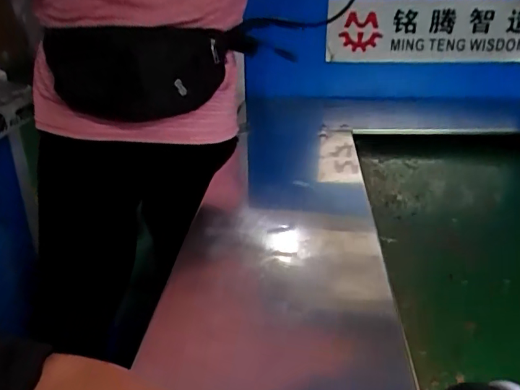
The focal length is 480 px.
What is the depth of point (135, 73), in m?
0.718
